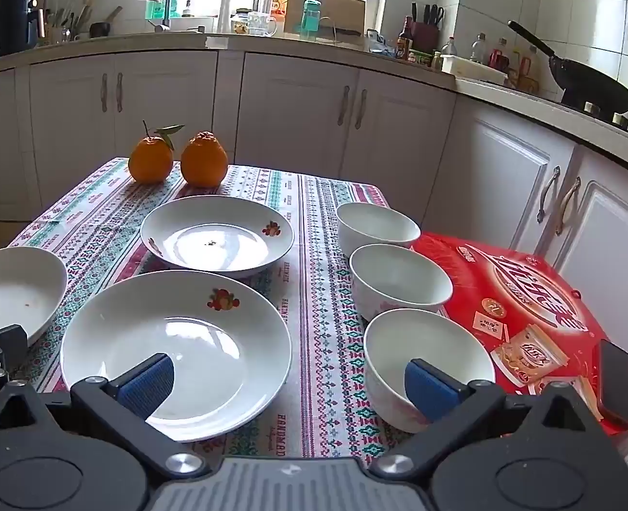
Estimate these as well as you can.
Q1. Which has the lower depth value, the red box at x=535, y=317 or point x=251, y=184?
A1. The red box at x=535, y=317 is the nearer one.

Q2. Which has the lower depth value, point x=190, y=234 or point x=475, y=374?
A2. Point x=475, y=374 is the nearer one.

Q3. Which has the lower depth value, point x=144, y=99 or point x=342, y=399?
A3. Point x=342, y=399 is the nearer one.

Q4. Which has the lower depth value, point x=126, y=30 or point x=199, y=448?
A4. Point x=199, y=448 is the nearer one.

Q5. How far is point x=251, y=184 to the red box at x=535, y=317?
A5. About 52 cm, straight-line.

